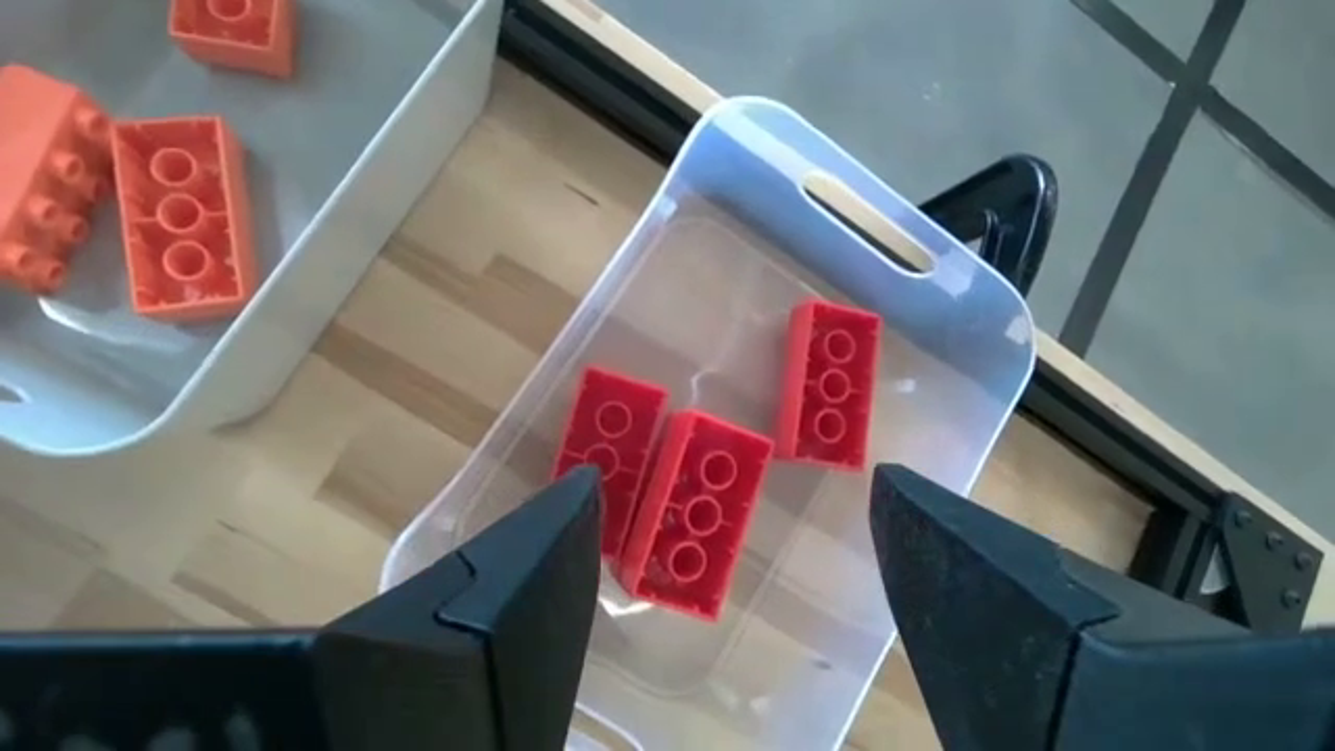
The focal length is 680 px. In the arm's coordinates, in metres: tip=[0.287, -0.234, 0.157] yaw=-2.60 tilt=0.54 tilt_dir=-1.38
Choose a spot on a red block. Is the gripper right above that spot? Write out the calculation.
Red block: pixel (693, 518)
Where the gripper would land: (629, 481)
Error right in the image ≈ 0.021 m
Error up in the image ≈ -0.012 m
Image right, in the arm's axes = (cos(yaw), sin(yaw)) = (cos(-2.60), sin(-2.60)) = (-0.857, -0.516)
Image up, in the arm's axes = (-sin(yaw), cos(yaw)) = (0.516, -0.857)
Move = error right * image right + error up * image up = 0.021 * (-0.857, -0.516) + (-0.012) * (0.516, -0.857) = (-0.024, -0.001) m
New position = tip + move = (0.287, -0.234) + (-0.024, -0.001) = (0.263, -0.235) m
Distance to move = sqrt((-0.024)^2 + (-0.001)^2) = 0.024 m
Lined up (within 0.02 m)? 0.024 >= 0.02, so no
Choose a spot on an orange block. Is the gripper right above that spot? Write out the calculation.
Orange block: pixel (238, 42)
Where the gripper would land: (629, 481)
Error right in the image ≈ -0.141 m
Error up in the image ≈ 0.150 m
Image right, in the arm's axes = (cos(yaw), sin(yaw)) = (cos(-2.60), sin(-2.60)) = (-0.857, -0.516)
Image up, in the arm's axes = (-sin(yaw), cos(yaw)) = (0.516, -0.857)
Move = error right * image right + error up * image up = -0.141 * (-0.857, -0.516) + 0.150 * (0.516, -0.857) = (0.198, -0.056) m
New position = tip + move = (0.287, -0.234) + (0.198, -0.056) = (0.485, -0.290) m
Distance to move = sqrt(0.198^2 + (-0.056)^2) = 0.206 m
Lined up (within 0.02 m)? 0.206 >= 0.02, so no
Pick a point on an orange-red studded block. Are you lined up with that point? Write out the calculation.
Orange-red studded block: pixel (182, 197)
Where the gripper would land: (629, 481)
Error right in the image ≈ -0.151 m
Error up in the image ≈ 0.092 m
Image right, in the arm's axes = (cos(yaw), sin(yaw)) = (cos(-2.60), sin(-2.60)) = (-0.857, -0.516)
Image up, in the arm's axes = (-sin(yaw), cos(yaw)) = (0.516, -0.857)
Move = error right * image right + error up * image up = -0.151 * (-0.857, -0.516) + 0.092 * (0.516, -0.857) = (0.177, -0.001) m
New position = tip + move = (0.287, -0.234) + (0.177, -0.001) = (0.464, -0.235) m
Distance to move = sqrt(0.177^2 + (-0.001)^2) = 0.177 m
Lined up (within 0.02 m)? 0.177 >= 0.02, so no
